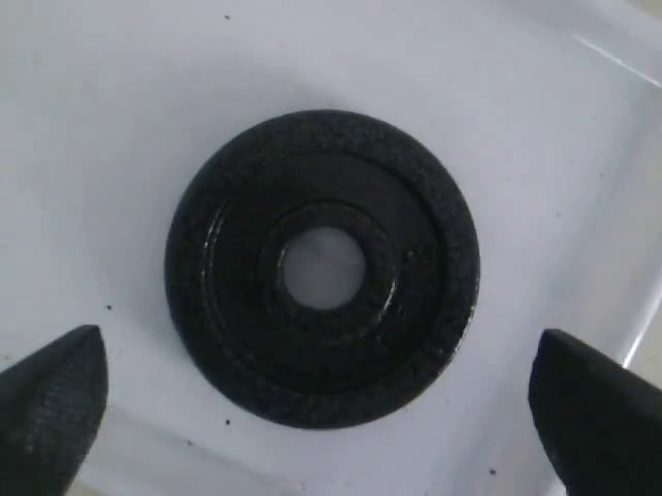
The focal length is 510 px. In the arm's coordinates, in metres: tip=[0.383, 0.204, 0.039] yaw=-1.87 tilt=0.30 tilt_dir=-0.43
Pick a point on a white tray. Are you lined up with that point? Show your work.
White tray: pixel (124, 93)
Going straight down, the gripper lands at: (320, 325)
Offset right in the picture: about -0.061 m
Offset up in the picture: about 0.069 m
Picture right, in the arm's axes = (cos(yaw), sin(yaw)) = (cos(-1.87), sin(-1.87)) = (-0.295, -0.956)
Picture up, in the arm's axes = (-sin(yaw), cos(yaw)) = (0.956, -0.295)
Move = offset right * picture right + offset up * picture up = -0.061 * (-0.295, -0.956) + 0.069 * (0.956, -0.295) = (0.084, 0.038) m
Target = tip + move = (0.383, 0.204) + (0.084, 0.038) = (0.467, 0.242) m
Distance to move = sqrt(0.084^2 + 0.038^2) = 0.092 m
Lined up (within 0.02 m)? 0.092 >= 0.02, so no
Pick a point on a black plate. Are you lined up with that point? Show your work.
Black plate: pixel (322, 267)
Going straight down, the gripper lands at: (320, 325)
Offset right in the picture: about 0.000 m
Offset up in the picture: about 0.017 m
Picture right, in the arm's axes = (cos(yaw), sin(yaw)) = (cos(-1.87), sin(-1.87)) = (-0.295, -0.956)
Picture up, in the arm's axes = (-sin(yaw), cos(yaw)) = (0.956, -0.295)
Move = offset right * picture right + offset up * picture up = 0.000 * (-0.295, -0.956) + 0.017 * (0.956, -0.295) = (0.016, -0.005) m
Target = tip + move = (0.383, 0.204) + (0.016, -0.005) = (0.399, 0.199) m
Distance to move = sqrt(0.016^2 + (-0.005)^2) = 0.017 m
Lined up (within 0.02 m)? 0.017 < 0.02, so yes
